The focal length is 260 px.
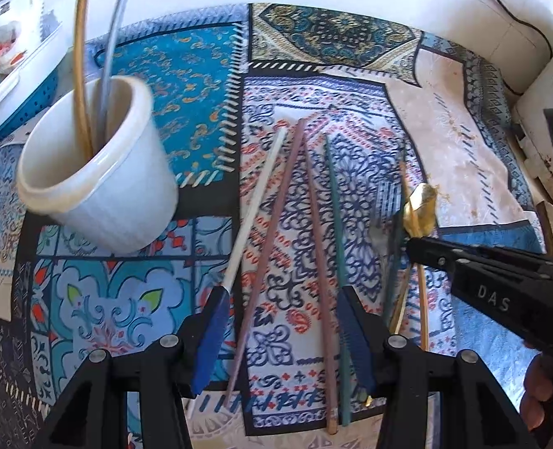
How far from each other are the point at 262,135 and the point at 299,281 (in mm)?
128

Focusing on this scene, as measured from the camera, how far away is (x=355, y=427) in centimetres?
12.8

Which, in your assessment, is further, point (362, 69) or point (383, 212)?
point (362, 69)

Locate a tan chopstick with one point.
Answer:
[80,64]

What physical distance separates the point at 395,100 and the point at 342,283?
230 mm

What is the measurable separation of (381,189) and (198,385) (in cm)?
19.4

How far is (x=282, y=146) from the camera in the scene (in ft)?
0.689

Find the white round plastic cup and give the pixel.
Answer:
(105, 193)

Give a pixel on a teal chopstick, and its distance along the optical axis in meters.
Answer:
(338, 226), 0.184 meters

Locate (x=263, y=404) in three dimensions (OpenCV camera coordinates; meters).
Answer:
(-0.009, 0.115, 0.133)

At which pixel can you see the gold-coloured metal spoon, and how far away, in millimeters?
[420, 209], 182 millimeters

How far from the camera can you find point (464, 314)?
165mm

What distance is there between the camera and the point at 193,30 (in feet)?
0.813

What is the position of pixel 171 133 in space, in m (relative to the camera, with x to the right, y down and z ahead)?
(-0.096, -0.083, 0.207)

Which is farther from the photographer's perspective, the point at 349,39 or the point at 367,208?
the point at 349,39

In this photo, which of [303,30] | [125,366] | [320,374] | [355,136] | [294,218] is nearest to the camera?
[125,366]

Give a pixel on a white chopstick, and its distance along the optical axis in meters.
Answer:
(250, 209), 0.182 meters

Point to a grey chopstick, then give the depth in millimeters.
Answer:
[110, 44], 94 millimeters

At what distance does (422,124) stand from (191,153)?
0.249m

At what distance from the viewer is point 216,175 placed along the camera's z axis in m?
0.193

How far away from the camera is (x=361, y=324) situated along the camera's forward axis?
85 mm

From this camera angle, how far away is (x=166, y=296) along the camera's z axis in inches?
6.11

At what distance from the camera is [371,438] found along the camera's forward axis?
0.408ft
